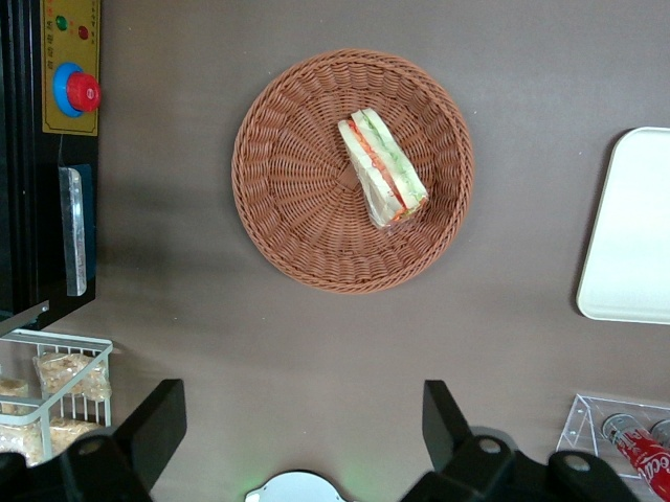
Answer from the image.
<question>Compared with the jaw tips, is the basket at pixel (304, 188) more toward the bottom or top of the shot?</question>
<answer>top</answer>
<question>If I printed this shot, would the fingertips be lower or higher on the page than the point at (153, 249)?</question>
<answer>lower</answer>
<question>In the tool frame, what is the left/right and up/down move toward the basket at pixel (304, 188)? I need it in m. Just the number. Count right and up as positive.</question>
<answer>(-0.03, 0.08)</answer>
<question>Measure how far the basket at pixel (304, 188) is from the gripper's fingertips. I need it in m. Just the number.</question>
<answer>0.40</answer>
